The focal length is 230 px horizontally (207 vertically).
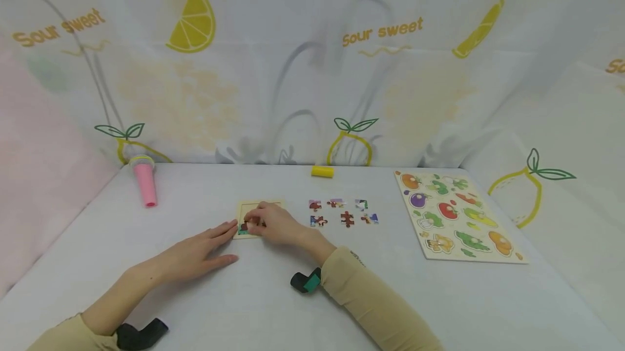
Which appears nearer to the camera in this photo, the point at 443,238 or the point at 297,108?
the point at 443,238

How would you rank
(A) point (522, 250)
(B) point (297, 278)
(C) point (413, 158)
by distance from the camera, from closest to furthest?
(B) point (297, 278), (A) point (522, 250), (C) point (413, 158)

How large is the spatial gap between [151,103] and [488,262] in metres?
0.791

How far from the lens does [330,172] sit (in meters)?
0.616

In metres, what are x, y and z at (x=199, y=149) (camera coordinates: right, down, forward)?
(-0.305, -0.075, 0.590)

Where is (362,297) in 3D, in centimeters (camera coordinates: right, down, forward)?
(6.4, 19.8, 33.7)

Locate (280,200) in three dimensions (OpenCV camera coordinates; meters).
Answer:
(-0.092, 0.066, 0.553)

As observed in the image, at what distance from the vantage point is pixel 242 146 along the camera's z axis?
23.67 inches

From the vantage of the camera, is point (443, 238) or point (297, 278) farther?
point (443, 238)

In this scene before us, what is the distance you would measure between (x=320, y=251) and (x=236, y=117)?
15.23 inches

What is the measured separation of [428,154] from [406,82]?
26.4 centimetres

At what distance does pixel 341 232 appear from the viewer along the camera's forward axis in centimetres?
49.8

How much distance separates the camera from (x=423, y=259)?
17.98 inches

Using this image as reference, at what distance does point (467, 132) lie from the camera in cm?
61.5

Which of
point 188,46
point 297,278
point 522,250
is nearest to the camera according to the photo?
point 297,278

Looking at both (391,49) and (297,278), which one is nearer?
(297,278)

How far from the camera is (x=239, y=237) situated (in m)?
0.464

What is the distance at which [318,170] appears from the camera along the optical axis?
2.007 feet

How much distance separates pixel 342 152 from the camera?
2.156 feet

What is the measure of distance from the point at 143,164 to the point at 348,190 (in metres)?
0.499

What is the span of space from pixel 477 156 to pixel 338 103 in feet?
1.421

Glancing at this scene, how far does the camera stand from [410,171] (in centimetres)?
66.5

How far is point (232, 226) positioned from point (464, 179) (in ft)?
2.020
